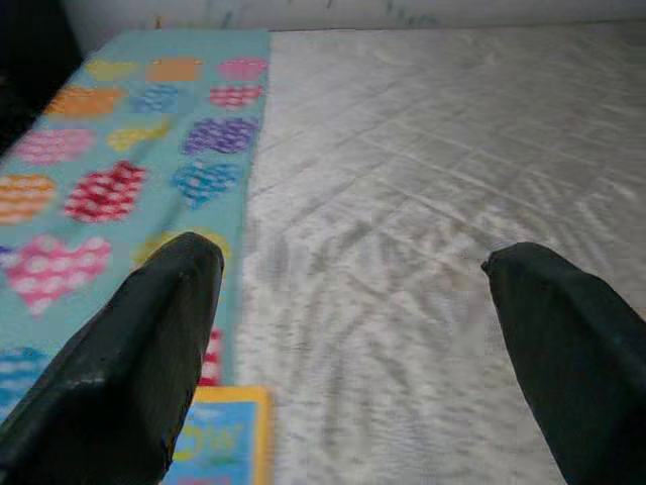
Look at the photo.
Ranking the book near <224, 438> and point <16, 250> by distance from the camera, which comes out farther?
point <16, 250>
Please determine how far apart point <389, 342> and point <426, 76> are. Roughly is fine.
77 centimeters
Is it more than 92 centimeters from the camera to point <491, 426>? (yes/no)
no
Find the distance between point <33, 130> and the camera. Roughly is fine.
80 centimeters
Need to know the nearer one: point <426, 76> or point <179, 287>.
point <179, 287>
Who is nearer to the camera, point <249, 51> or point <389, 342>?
point <389, 342>
